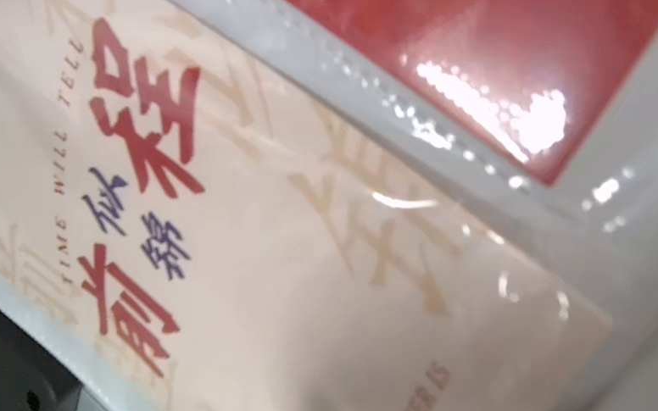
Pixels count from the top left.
Question: In this image, which is closer: pixel (429, 241) or pixel (85, 391)?
Answer: pixel (429, 241)

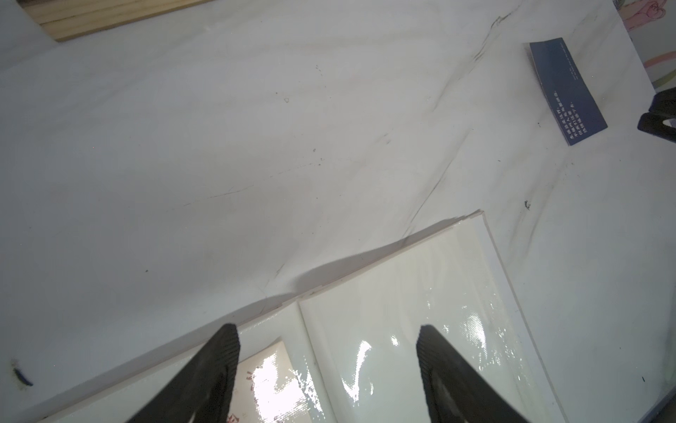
Question: In this image, which is closer: pixel (392, 104) or pixel (297, 303)?
Answer: pixel (297, 303)

